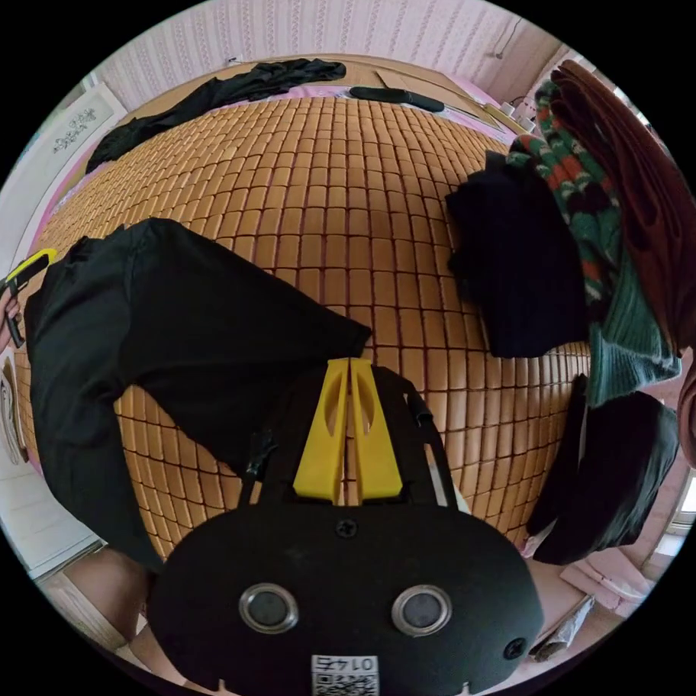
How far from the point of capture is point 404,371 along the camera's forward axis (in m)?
0.20

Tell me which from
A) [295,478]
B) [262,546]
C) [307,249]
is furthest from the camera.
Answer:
[307,249]

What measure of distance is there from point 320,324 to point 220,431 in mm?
141

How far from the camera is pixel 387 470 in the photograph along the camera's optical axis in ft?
0.20

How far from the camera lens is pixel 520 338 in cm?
17.3

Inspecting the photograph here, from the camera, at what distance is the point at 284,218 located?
219 millimetres

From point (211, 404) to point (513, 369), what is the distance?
0.34 meters

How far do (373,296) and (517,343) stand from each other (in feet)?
0.51

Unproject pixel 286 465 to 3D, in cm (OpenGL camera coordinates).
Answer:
(-2.0, -3.8, -6.2)

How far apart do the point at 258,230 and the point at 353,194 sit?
0.410 feet

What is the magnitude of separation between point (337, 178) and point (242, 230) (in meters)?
0.14

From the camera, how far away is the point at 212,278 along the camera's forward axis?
0.20 m

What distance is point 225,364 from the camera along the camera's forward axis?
186 millimetres

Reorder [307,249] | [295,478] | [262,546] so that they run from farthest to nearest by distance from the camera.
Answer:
[307,249] > [295,478] > [262,546]

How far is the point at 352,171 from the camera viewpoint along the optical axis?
0.790ft

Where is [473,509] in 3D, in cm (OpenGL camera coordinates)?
(15.2, -19.1, -18.5)

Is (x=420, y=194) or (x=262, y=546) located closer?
(x=262, y=546)

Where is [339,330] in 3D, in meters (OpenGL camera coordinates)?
(-0.008, 0.016, -0.201)

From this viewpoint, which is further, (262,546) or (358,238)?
(358,238)

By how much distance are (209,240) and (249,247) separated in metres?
0.06

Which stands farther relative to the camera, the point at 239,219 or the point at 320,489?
the point at 239,219

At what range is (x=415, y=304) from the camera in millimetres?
214

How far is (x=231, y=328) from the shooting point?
0.634 feet
